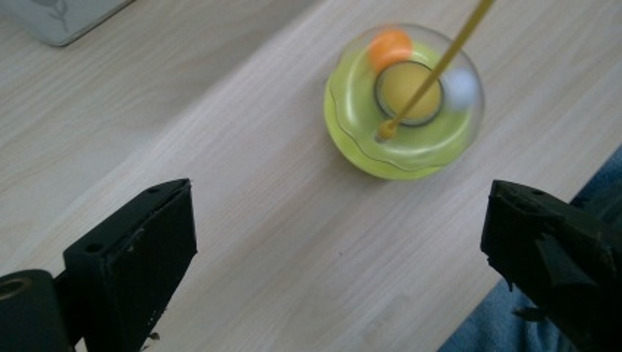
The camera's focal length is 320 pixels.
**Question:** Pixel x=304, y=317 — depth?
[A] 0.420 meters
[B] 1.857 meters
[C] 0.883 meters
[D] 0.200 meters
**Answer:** D

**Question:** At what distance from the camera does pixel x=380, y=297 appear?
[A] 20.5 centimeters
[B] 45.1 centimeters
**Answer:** A

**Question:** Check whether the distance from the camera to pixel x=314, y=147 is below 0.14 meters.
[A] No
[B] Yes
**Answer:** A

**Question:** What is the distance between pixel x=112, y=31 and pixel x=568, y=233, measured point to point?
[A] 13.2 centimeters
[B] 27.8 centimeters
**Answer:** B

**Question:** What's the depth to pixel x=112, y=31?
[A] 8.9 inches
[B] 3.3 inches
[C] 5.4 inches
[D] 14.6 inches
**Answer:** A

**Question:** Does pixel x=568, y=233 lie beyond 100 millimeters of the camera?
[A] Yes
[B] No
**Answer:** B

